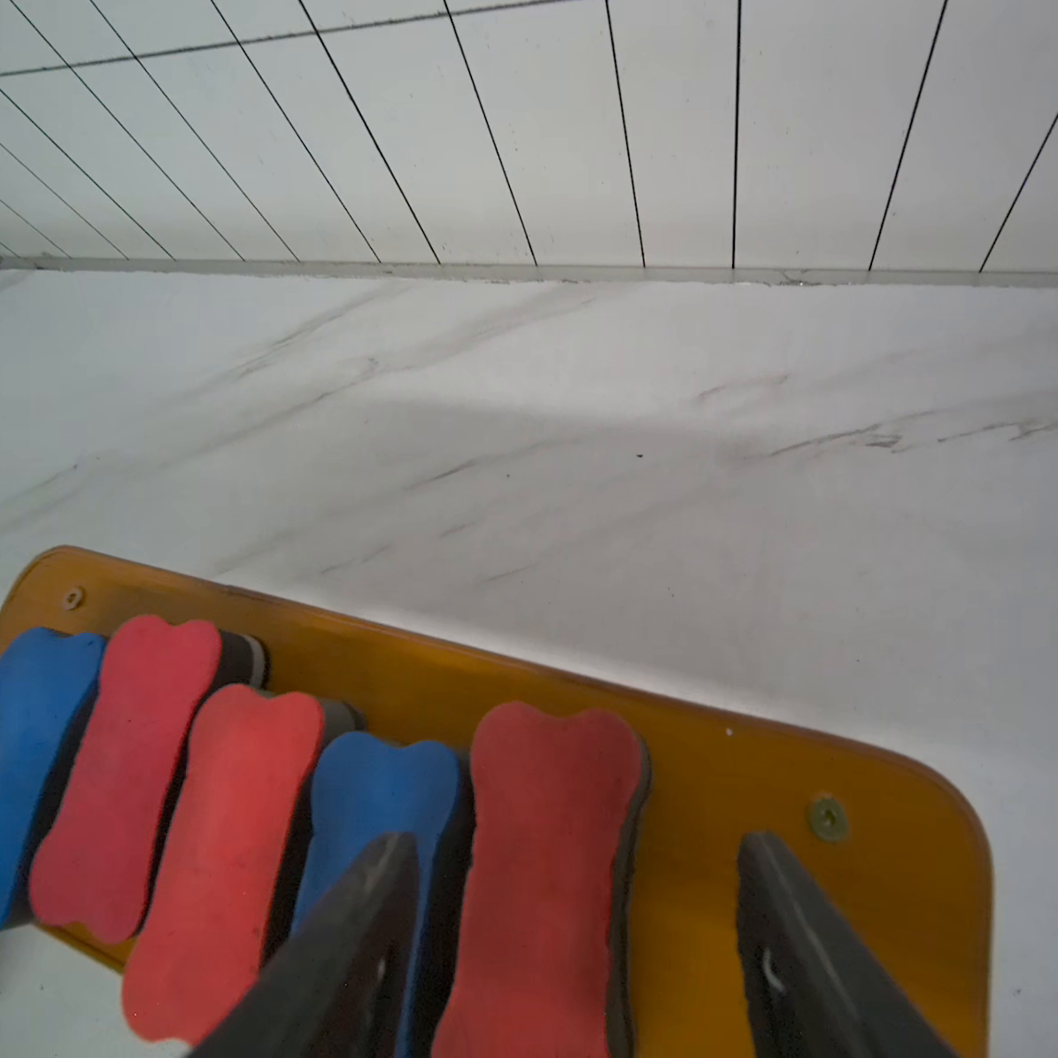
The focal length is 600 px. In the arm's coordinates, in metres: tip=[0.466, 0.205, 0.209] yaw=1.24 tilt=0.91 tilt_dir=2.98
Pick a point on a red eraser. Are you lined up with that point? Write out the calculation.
Red eraser: pixel (558, 772)
Going straight down, the gripper lands at: (607, 858)
Error right in the image: about -0.010 m
Error up in the image: about 0.014 m
Image right, in the arm's axes = (cos(yaw), sin(yaw)) = (cos(1.24), sin(1.24)) = (0.325, 0.946)
Image up, in the arm's axes = (-sin(yaw), cos(yaw)) = (-0.946, 0.325)
Move = error right * image right + error up * image up = -0.010 * (0.325, 0.946) + 0.014 * (-0.946, 0.325) = (-0.016, -0.005) m
Target = tip + move = (0.466, 0.205) + (-0.016, -0.005) = (0.450, 0.200) m
Distance to move = sqrt((-0.016)^2 + (-0.005)^2) = 0.017 m
Lined up (within 0.02 m)? 0.017 < 0.02, so yes
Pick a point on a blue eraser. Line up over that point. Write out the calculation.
Blue eraser: pixel (3, 798)
Going straight down, the gripper lands at: (607, 858)
Error right in the image: about -0.163 m
Error up in the image: about 0.011 m
Image right, in the arm's axes = (cos(yaw), sin(yaw)) = (cos(1.24), sin(1.24)) = (0.325, 0.946)
Image up, in the arm's axes = (-sin(yaw), cos(yaw)) = (-0.946, 0.325)
Move = error right * image right + error up * image up = -0.163 * (0.325, 0.946) + 0.011 * (-0.946, 0.325) = (-0.063, -0.151) m
Target = tip + move = (0.466, 0.205) + (-0.063, -0.151) = (0.403, 0.054) m
Distance to move = sqrt((-0.063)^2 + (-0.151)^2) = 0.164 m
Lined up before the move (within 0.02 m)? 0.164 >= 0.02, so no
